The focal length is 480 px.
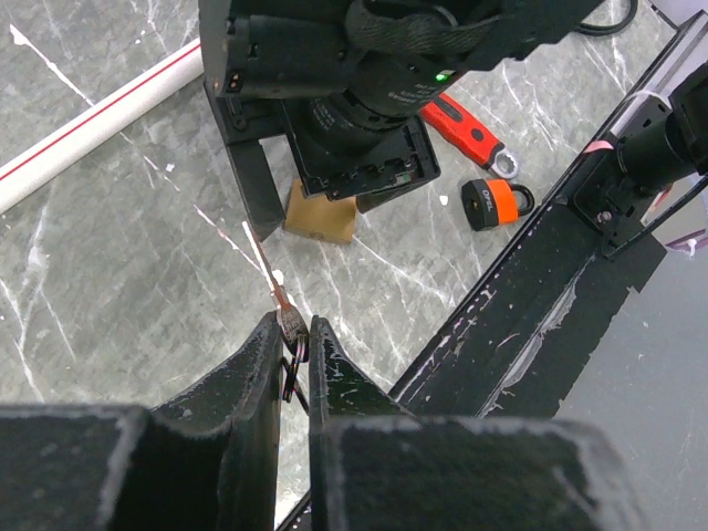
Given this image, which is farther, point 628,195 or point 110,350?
point 628,195

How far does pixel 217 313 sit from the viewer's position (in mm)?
360

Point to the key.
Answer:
(284, 304)

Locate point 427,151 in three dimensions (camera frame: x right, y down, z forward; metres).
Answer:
(0.051, -0.080, 0.339)

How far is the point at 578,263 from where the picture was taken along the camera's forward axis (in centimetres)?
47.5

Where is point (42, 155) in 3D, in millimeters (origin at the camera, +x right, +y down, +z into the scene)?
(-224, -79, 325)

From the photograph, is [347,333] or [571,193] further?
[571,193]

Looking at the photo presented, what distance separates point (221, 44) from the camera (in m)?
0.17

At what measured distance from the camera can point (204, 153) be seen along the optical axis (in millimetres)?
391

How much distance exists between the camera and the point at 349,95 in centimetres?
23.6

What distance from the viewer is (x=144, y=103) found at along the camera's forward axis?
36.6 centimetres

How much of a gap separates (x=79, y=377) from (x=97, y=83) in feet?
0.78

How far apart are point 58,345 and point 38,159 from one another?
13.3 cm

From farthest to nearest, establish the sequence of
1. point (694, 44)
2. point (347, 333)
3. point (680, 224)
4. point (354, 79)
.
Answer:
point (694, 44) > point (680, 224) > point (347, 333) > point (354, 79)

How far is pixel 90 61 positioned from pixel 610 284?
1.682 ft

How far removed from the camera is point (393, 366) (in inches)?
15.50

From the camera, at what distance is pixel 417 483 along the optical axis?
0.105 feet

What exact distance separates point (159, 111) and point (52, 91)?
0.275 feet
